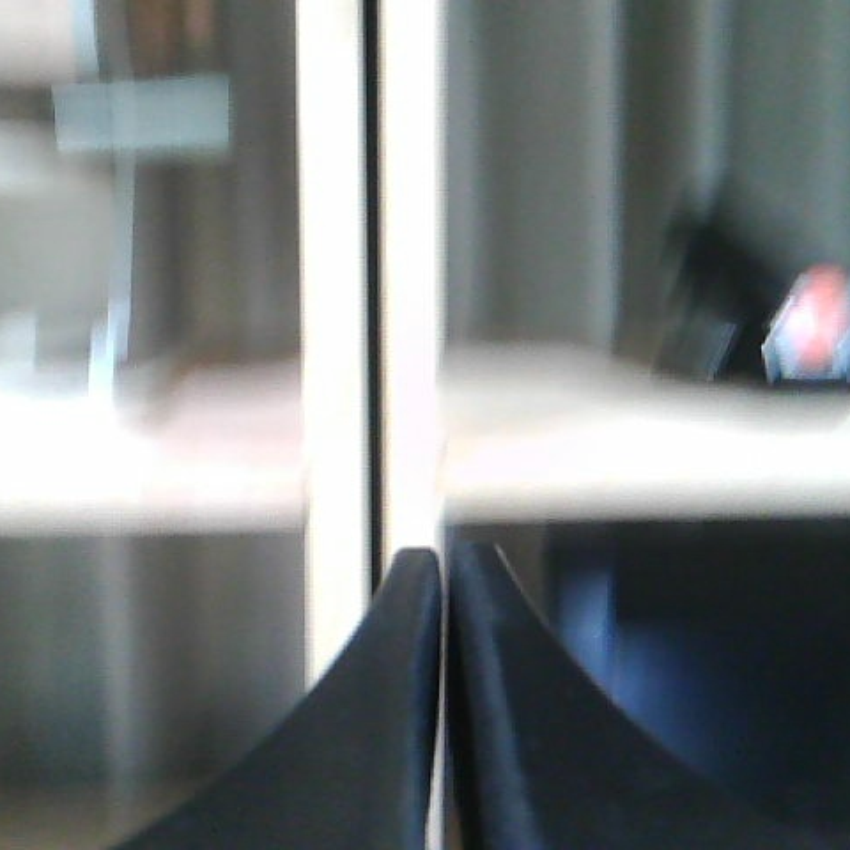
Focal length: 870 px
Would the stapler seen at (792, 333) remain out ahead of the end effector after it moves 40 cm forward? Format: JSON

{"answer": false}

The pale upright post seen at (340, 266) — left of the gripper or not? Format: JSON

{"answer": true}

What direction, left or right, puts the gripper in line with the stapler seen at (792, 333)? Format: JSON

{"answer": "right"}

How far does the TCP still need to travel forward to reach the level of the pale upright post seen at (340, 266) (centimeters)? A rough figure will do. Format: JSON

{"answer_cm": 17}

